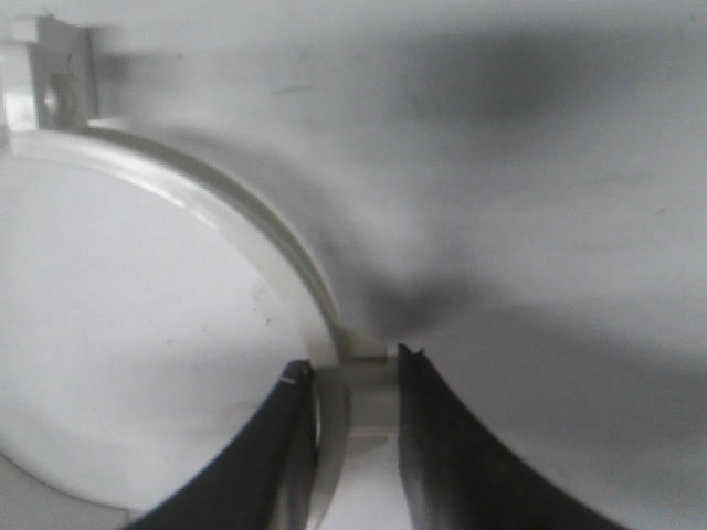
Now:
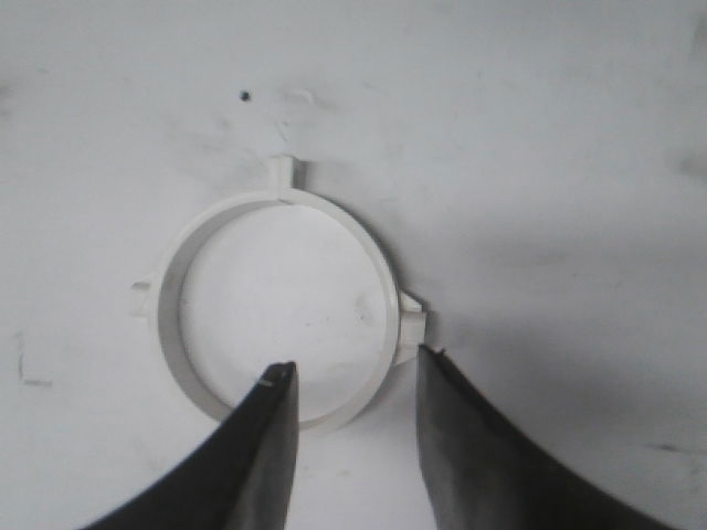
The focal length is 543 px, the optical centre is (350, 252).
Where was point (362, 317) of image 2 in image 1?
[269, 320]
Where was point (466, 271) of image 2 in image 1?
[454, 219]
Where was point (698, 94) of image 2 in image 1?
out of view
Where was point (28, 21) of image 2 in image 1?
out of view
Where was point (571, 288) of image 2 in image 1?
[653, 235]
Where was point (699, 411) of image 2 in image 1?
out of view
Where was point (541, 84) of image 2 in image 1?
out of view
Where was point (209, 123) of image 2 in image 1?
out of view
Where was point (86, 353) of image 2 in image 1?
out of view
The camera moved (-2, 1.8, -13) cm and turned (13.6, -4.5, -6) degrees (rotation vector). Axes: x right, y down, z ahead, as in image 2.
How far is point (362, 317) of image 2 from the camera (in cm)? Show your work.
Same point in image 1: (269, 320)
Lens distortion: small
Without the rotation = (269, 320) rotated by (-13.6, 4.5, 6) degrees = (295, 449)
Parallax in y = 449 - 317 = 132 px
Pixels from centre = 449 - 252 = 197 px
Depth = (focal length * move down - pixels from centre * move ahead) / parallax = (543 * 1.8 - 197 * (-13)) / 132 = (977.4 - (-2561)) / 132 = 3538.4 / 132 = 26.8 cm
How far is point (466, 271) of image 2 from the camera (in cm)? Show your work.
Same point in image 1: (454, 219)
Lens distortion: small
Without the rotation = (454, 219) rotated by (-13.6, 4.5, 6) degrees = (497, 363)
Parallax in y = 363 - 271 = 92 px
Pixels from centre = 363 - 252 = 111 px
Depth = (focal length * move down - pixels from centre * move ahead) / parallax = (543 * 1.8 - 111 * (-13)) / 92 = (977.4 - (-1443)) / 92 = 2420.4 / 92 = 26.3 cm
